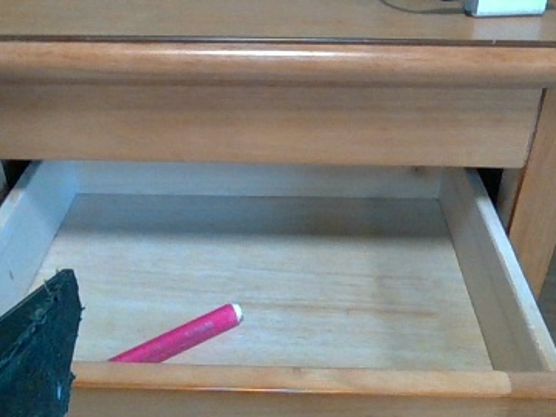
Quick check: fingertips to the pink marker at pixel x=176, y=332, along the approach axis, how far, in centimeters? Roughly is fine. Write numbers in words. Twenty-two centimetres.
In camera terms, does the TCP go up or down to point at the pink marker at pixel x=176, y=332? Down.
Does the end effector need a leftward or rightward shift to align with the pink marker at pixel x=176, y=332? Left.
